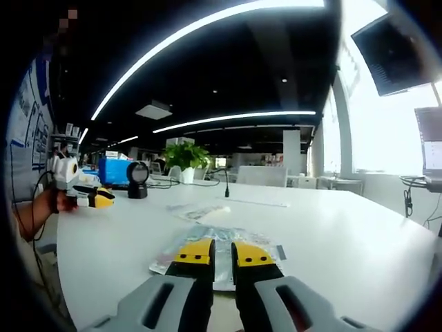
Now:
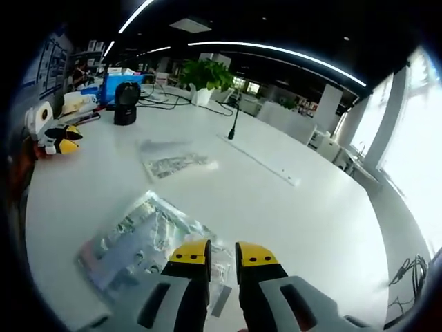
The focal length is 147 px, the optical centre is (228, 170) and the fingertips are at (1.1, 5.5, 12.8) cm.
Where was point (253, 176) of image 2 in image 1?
[256, 210]
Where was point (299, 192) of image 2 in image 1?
[293, 207]
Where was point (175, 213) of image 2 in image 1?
[226, 232]
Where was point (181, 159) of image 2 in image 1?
[202, 210]
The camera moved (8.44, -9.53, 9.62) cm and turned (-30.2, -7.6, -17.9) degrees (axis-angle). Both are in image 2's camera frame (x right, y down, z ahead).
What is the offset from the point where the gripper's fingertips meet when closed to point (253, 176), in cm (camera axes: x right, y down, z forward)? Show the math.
In image 1: (256, 210)
Lens distortion: too large to triangulate
Depth by eye ≈ 33.7 cm
Right of the camera = (x - centre x) · depth / focal length = (253 - 228) · 33.7 / 147 = 5.7 cm
Down from the camera = (y - centre y) · depth / focal length = (176 - 170) · 33.7 / 147 = 1.4 cm
Offset = (right, down, depth) - fingertips = (5.7, 1.4, 33.7) - (1.1, 5.5, 12.8) = (4.6, -4.1, 20.9) cm
Between the fingers? no
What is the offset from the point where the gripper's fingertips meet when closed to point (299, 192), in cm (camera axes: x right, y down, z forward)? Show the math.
In image 1: (293, 207)
Lens distortion: too large to triangulate
Depth by eye ≈ 33.7 cm
Right of the camera ≈ 17.7 cm
Down from the camera ≈ 5.6 cm
Offset = (right, down, depth) - fingertips = (17.7, 5.6, 33.7) - (1.1, 5.5, 12.8) = (16.6, 0.1, 20.9) cm
Between the fingers? no
